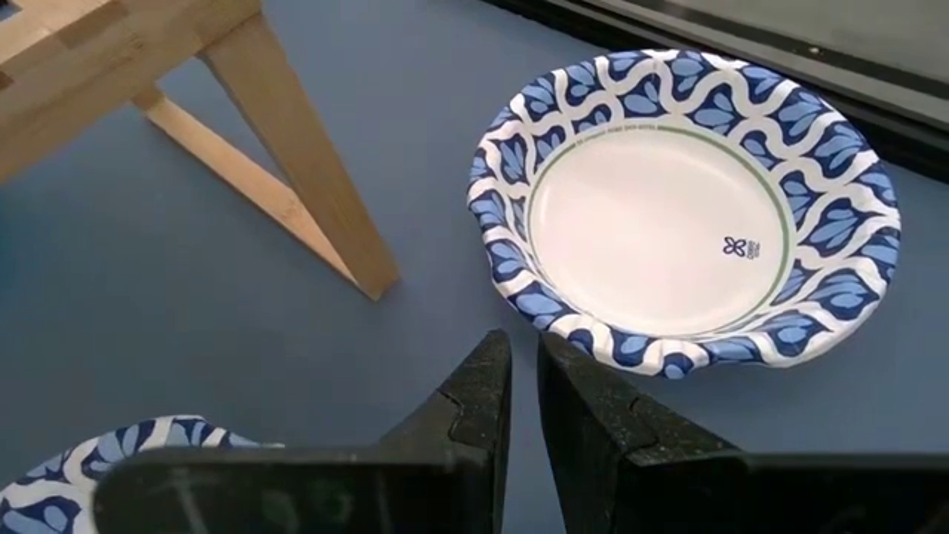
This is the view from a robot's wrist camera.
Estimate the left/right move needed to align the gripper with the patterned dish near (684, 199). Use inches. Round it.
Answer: 4 inches to the right
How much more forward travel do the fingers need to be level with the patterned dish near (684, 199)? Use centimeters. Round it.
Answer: 16 centimeters
